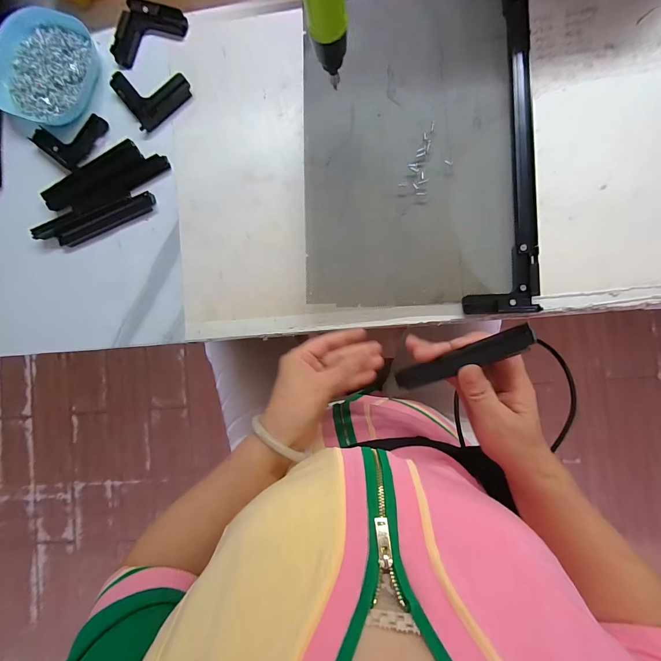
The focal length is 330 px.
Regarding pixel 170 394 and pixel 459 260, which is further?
pixel 170 394

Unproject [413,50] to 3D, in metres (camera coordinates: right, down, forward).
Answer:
(0.095, -0.318, 0.371)

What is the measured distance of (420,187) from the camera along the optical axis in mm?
358

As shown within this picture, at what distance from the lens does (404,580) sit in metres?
0.203

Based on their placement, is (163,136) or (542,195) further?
(163,136)

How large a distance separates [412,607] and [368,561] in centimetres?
3.3

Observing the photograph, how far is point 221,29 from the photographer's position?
395mm

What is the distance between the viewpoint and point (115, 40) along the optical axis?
1.302ft

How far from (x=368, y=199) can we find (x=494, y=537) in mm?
336

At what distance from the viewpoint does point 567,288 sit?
343 millimetres

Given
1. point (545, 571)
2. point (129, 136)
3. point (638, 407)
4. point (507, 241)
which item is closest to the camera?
point (545, 571)

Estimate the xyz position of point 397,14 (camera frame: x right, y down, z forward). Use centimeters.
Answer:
(7.6, -36.0, 37.1)

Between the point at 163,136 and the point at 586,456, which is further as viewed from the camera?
the point at 586,456

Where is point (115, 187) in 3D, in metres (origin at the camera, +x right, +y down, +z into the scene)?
(-0.257, -0.171, 0.389)

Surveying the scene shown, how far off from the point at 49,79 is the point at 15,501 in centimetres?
156.4

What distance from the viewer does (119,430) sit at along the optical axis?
1163mm

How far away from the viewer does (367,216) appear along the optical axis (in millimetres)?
374

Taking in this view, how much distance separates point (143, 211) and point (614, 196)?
1.743 feet

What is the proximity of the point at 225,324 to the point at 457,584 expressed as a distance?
0.319 metres

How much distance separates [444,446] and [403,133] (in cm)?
36.9

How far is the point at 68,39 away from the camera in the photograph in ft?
1.320

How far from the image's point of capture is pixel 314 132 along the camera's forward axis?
371 millimetres

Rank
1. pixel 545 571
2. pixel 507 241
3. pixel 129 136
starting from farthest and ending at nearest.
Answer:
pixel 129 136 > pixel 507 241 > pixel 545 571
